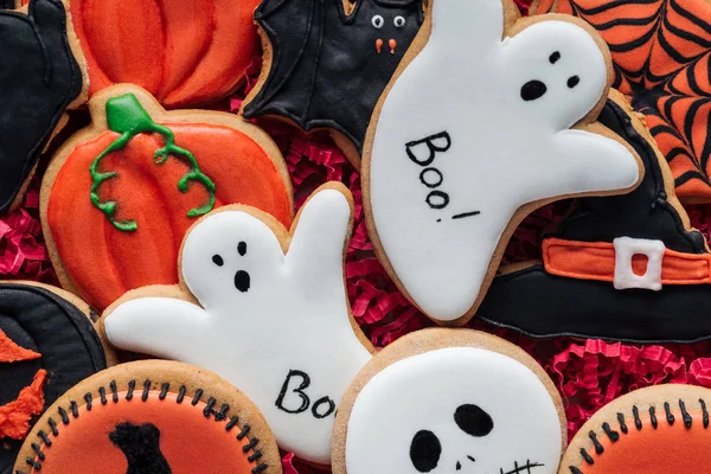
Looking at the orange icing cookie at <148, 190>, how wide is it? ~71 millimetres
Not the length, the width: how wide is the ghost cookie at <262, 314>? ~65 millimetres
So how far away from us is the ghost cookie at <262, 314> in this picture? ~376 millimetres
Taking depth into account, what's the distance between the ghost cookie at <262, 314> and the orange icing cookie at <148, 190>? ~51 millimetres
depth of the orange icing cookie at <148, 190> ~385 millimetres
